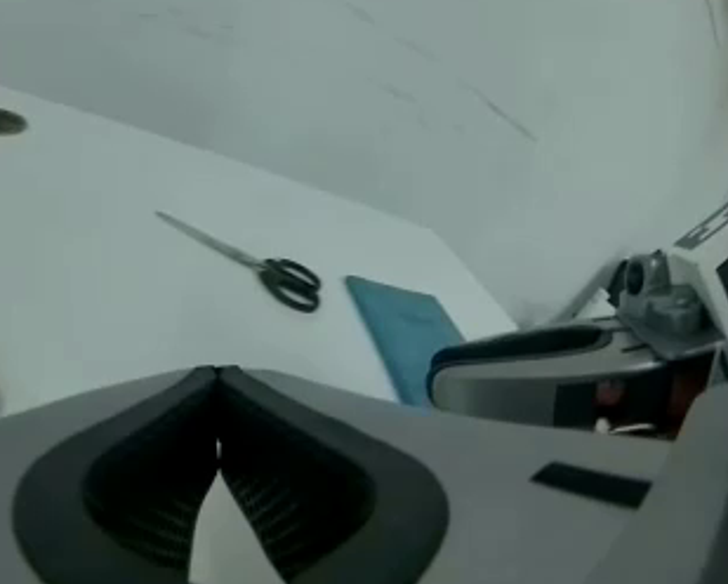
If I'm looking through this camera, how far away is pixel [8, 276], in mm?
152 mm or so.

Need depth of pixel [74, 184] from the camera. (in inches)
Around 9.4 in.

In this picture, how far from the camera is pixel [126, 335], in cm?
19.6 cm from the camera.

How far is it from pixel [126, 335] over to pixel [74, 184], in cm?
The distance is about 17.3 cm.

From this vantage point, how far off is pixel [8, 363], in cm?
The camera is 13.0 cm from pixel [8, 363].

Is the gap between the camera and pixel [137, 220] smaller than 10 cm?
no

